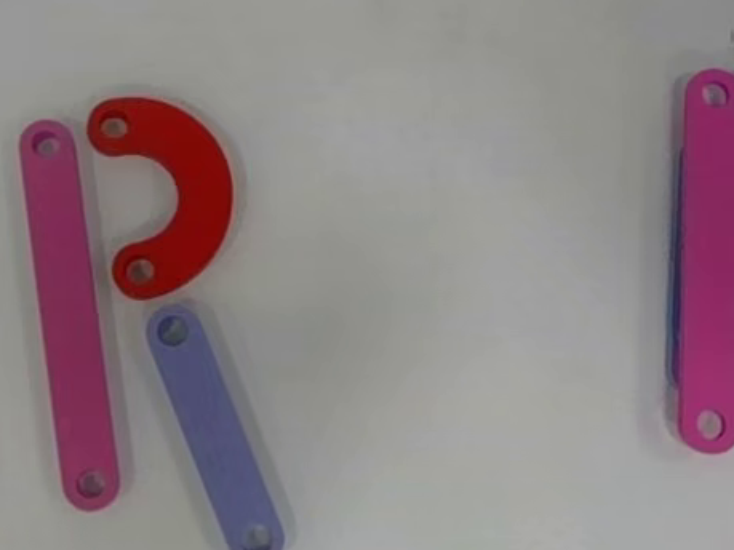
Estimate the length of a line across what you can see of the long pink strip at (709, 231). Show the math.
Actual size ≈ 13.0 cm
Endpoints: (707, 451), (712, 71)
Size in pixels = sqrt((712 - 707)^2 + (451 - 71)^2) = 380 px
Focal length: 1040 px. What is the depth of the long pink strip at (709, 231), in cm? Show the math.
Distance = focal length * actual size / size in pixels = 1040 * 13.0 / 380 = 35.6 cm
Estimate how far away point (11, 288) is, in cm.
34.2
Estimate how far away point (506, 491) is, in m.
0.332
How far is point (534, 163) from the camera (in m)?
0.356
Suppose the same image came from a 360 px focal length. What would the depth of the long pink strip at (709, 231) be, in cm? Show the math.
Distance = focal length * actual size / size in pixels = 360 * 13.0 / 380 = 12.3 cm
